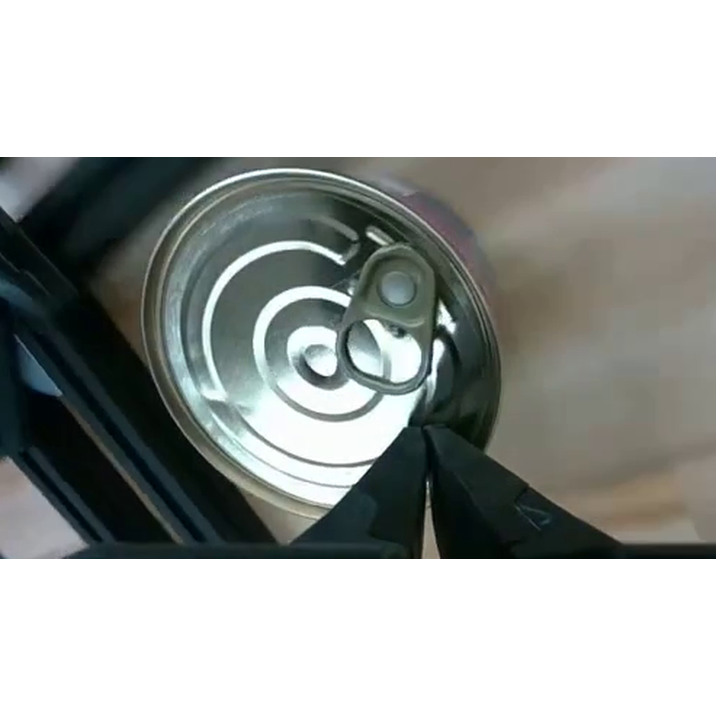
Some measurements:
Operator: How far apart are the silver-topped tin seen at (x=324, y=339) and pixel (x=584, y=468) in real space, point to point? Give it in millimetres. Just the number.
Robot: 92
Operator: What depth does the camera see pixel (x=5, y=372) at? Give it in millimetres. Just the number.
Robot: 177
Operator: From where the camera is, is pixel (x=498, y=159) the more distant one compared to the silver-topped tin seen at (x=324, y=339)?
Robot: No.
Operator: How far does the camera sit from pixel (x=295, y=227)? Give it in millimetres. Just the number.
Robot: 129
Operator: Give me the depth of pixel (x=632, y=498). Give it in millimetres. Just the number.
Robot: 144
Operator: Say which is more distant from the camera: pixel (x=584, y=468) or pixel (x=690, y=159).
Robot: pixel (x=584, y=468)
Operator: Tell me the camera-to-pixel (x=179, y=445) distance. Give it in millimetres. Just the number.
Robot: 182
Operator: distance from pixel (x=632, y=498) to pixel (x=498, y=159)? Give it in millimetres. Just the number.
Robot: 112
